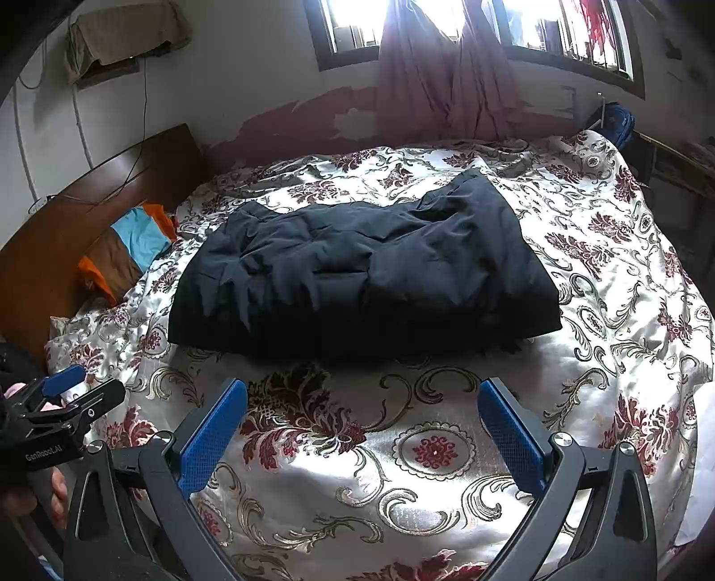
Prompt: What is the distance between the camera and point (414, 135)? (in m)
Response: 1.069

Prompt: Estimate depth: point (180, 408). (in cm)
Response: 32.2

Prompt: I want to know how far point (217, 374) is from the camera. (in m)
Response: 0.348

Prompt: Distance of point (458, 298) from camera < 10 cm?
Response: No.

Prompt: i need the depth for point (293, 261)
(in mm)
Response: 325

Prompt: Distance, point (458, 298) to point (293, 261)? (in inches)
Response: 7.7

